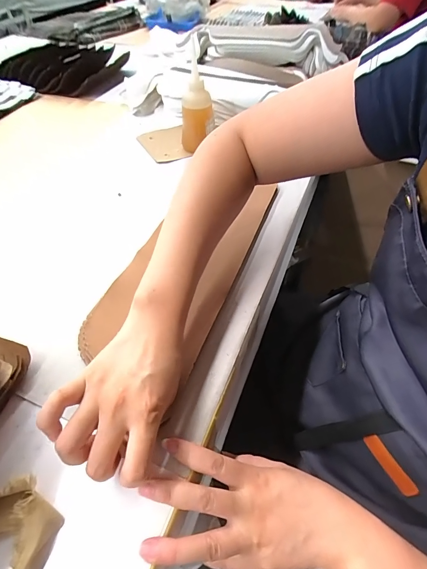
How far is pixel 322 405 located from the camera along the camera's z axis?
0.42m

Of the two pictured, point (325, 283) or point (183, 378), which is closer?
point (183, 378)

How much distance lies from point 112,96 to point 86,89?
0.349ft

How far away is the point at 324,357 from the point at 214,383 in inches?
9.05

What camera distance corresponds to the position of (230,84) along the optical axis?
631 mm

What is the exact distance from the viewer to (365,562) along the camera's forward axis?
234 millimetres

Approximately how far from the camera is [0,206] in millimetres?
666

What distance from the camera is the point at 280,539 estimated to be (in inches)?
9.52

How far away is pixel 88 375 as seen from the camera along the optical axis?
247 millimetres

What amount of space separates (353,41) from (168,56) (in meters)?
0.52

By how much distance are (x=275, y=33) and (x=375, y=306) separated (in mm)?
686

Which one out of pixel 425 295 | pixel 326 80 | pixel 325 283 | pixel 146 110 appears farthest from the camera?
pixel 325 283

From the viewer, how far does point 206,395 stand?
11.81 inches

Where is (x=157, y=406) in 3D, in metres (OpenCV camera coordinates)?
(-0.043, 0.094, 0.238)

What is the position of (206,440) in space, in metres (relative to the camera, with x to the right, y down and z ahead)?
(-0.007, 0.137, 0.271)

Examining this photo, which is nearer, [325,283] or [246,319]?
[246,319]

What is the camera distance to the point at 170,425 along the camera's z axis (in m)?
0.28

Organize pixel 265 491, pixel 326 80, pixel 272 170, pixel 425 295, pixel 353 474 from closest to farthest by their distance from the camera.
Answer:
pixel 425 295
pixel 265 491
pixel 326 80
pixel 272 170
pixel 353 474

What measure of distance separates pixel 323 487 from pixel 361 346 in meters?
0.17

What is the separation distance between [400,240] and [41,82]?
0.90 metres

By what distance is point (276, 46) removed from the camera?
0.69 meters

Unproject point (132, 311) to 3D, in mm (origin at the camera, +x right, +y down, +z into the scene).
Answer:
(-74, 24, 282)

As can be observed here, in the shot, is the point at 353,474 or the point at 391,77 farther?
the point at 353,474
